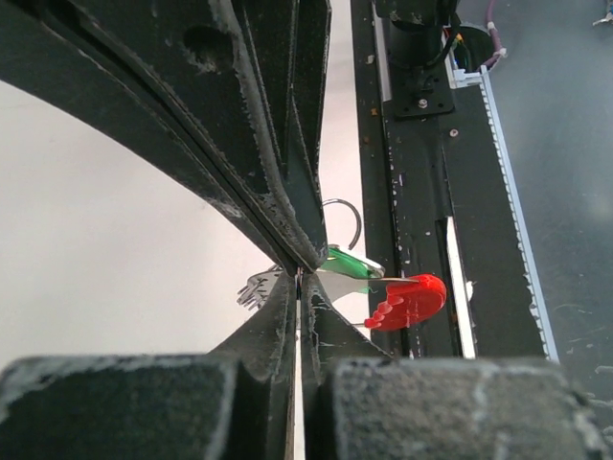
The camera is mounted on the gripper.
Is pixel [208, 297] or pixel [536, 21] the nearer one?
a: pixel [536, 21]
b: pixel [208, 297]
b: pixel [208, 297]

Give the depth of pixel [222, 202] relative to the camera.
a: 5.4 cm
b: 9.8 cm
b: 9.8 cm

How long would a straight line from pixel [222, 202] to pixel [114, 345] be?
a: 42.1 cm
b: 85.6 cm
a: 42.1 cm

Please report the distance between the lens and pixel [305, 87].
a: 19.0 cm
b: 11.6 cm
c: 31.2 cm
b: 11.6 cm

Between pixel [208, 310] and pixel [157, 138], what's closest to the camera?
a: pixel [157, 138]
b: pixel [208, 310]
a: pixel [157, 138]

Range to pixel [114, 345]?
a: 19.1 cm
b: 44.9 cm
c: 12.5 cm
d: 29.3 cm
b: 44.9 cm

